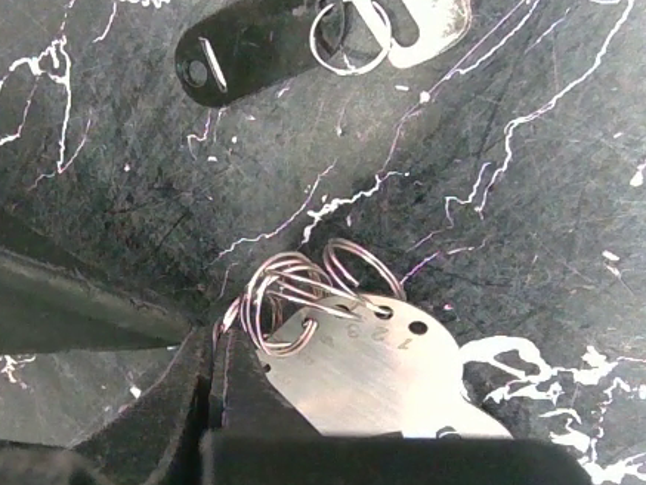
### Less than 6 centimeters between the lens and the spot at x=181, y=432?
No.

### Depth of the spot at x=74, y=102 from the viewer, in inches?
7.2 inches.

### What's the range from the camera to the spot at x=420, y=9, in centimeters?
14.2 centimeters.

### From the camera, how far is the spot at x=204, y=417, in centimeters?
9.2 centimeters.

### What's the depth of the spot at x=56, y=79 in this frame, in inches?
7.2 inches.

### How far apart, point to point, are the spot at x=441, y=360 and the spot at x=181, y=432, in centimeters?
10.0 centimeters.

